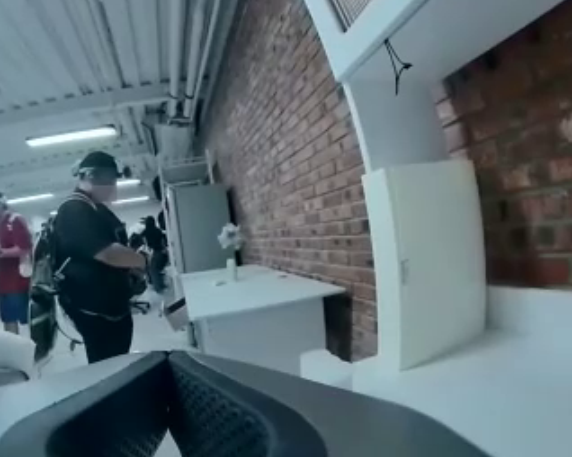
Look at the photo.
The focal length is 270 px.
Does pixel (8, 276) or pixel (26, 80) sit farther from the camera? Reply in plain English.
=> For pixel (8, 276) versus pixel (26, 80), the deeper object is pixel (26, 80).
How much more depth does pixel (178, 98) have than pixel (292, 315)? Reply in plain English.
=> The range offset of pixel (178, 98) beyond pixel (292, 315) is 1.44 meters.
Which of the two, pixel (196, 218) or pixel (331, 220), is further from the camera? Reply in plain English.
=> Of pixel (196, 218) and pixel (331, 220), the one sitting further away is pixel (196, 218).
